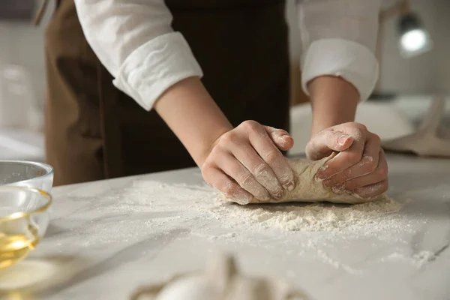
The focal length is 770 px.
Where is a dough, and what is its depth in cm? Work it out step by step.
Pixel: (310, 187)
Edge pixels: (222, 194), (379, 197)
Size in the image = sqrt((379 - 222)**2 + (197 - 194)**2) = 157 px
Actual size ~ 22.0 cm
Depth = focal length * actual size / size in the image = 770 * 22.0 / 157 = 107.9 cm
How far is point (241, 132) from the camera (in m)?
1.070
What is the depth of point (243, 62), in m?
1.514
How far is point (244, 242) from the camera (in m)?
0.923
